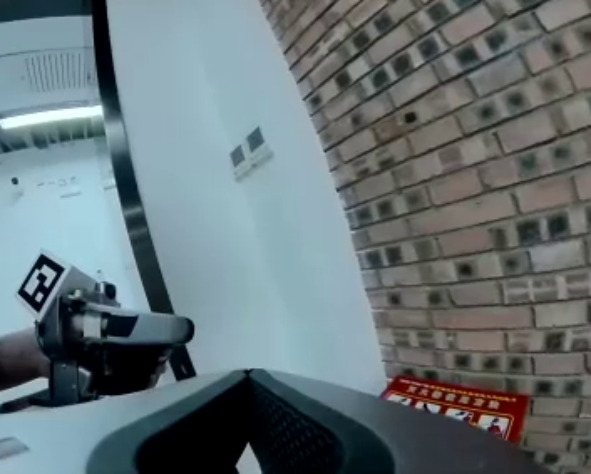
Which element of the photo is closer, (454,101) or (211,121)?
(454,101)

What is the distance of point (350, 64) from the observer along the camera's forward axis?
23.93 inches

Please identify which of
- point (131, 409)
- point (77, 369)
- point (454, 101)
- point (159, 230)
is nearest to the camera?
point (131, 409)

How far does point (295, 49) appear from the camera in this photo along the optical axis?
27.79 inches

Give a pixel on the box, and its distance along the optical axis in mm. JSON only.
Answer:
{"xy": [454, 407], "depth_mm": 485}

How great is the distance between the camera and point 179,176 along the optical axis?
2.011 ft

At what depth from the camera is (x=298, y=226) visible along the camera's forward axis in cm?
69.1

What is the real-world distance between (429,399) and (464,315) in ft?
0.732

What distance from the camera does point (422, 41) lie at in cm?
47.3

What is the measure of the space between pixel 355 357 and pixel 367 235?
1.192 feet

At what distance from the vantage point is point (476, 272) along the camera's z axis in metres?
0.522

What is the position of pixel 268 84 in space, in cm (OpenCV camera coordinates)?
(-7.1, -47.0, 71.4)

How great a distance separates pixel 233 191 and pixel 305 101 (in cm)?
36.3

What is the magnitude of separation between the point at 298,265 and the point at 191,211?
0.320 metres

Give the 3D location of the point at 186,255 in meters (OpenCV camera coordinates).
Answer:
(-0.272, 0.046, 0.594)

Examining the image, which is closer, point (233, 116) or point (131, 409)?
point (131, 409)

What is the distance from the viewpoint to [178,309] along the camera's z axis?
557 mm

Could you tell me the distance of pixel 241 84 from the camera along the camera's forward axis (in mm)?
690
